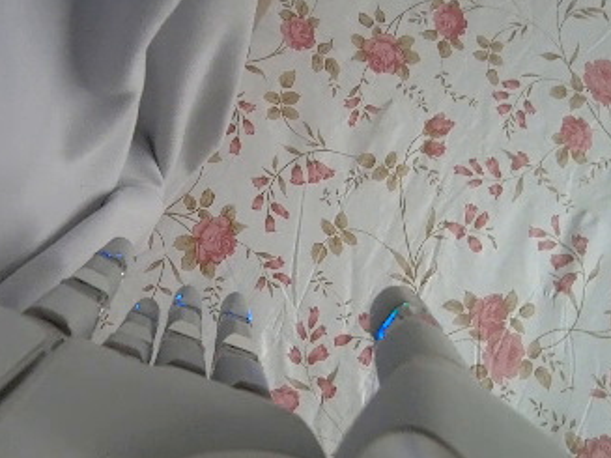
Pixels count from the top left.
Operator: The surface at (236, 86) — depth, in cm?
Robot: About 29.9 cm.
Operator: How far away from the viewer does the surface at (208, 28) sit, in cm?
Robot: Maybe 23.1 cm.
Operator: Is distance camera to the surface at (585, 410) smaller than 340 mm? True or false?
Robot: False.
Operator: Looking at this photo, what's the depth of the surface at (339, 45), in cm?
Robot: 61.6 cm or so.
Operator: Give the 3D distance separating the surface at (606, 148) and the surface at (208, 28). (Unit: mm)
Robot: roughly 641 mm
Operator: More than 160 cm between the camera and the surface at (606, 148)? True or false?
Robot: False.
